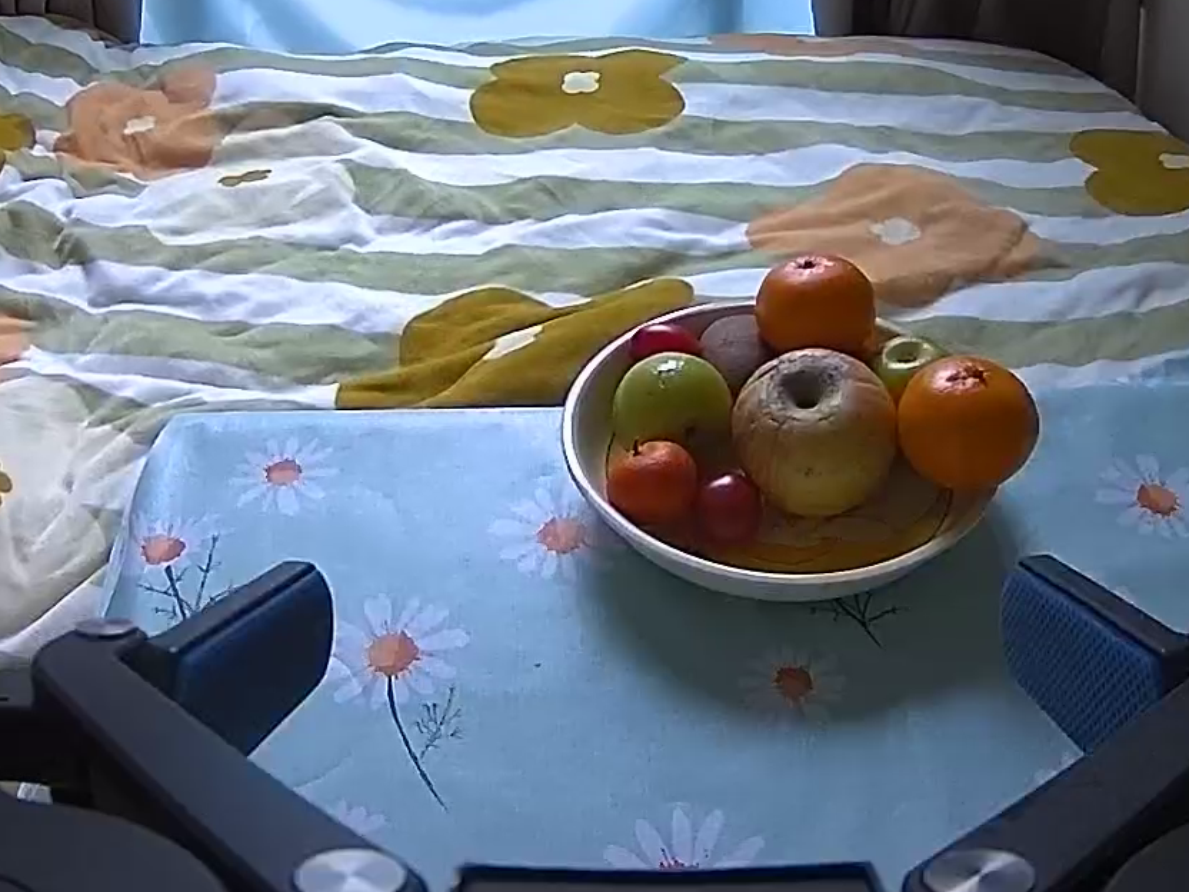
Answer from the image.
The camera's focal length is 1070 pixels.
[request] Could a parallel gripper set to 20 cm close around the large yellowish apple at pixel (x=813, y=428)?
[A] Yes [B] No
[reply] A
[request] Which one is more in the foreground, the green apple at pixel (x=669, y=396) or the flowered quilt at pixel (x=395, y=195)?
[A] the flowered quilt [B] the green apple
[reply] B
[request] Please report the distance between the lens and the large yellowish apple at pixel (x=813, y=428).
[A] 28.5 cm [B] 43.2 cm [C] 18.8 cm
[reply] B
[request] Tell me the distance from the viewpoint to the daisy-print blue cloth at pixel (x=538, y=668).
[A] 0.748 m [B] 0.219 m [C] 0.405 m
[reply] C
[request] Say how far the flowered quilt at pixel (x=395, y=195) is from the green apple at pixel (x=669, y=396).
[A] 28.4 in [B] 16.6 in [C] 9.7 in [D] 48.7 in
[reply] A
